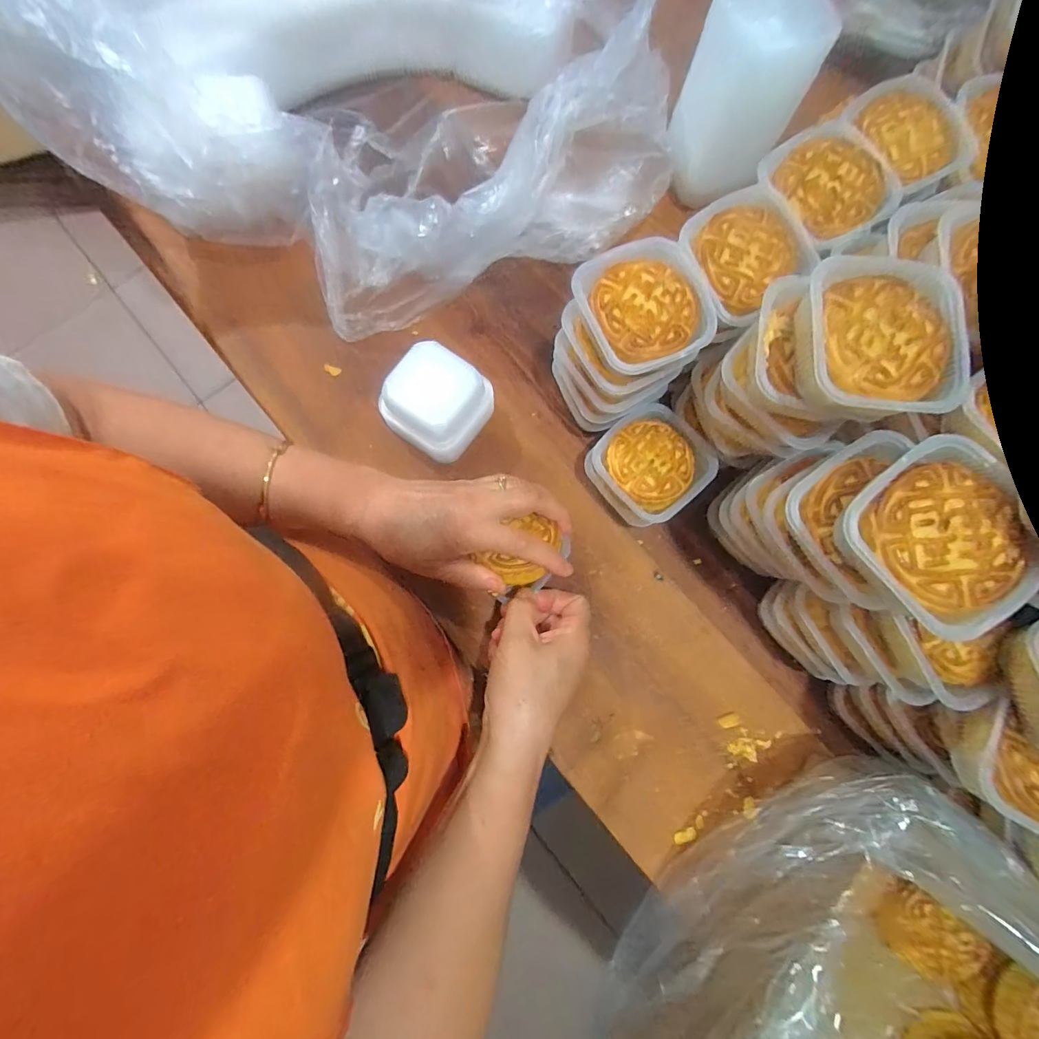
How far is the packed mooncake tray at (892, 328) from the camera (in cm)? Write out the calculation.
Opposite edges: (795, 340), (968, 341)
True size ≈ 8.9 cm
Size in pixels = sqrt((968 - 795)^2 + (341 - 340)^2) = 173 px
Focal length ≈ 470 px
Depth = focal length * true size / size in pixels = 470 * 8.9 / 173 = 24.2 cm
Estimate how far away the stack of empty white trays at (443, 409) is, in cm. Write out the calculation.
Opposite edges: (392, 369), (478, 435)
True size ≈ 9.3 cm
Size in pixels = sqrt((478 - 392)^2 + (435 - 369)^2) = 108 px
Depth = focal length * true size / size in pixels = 470 * 9.3 / 108 = 40.5 cm
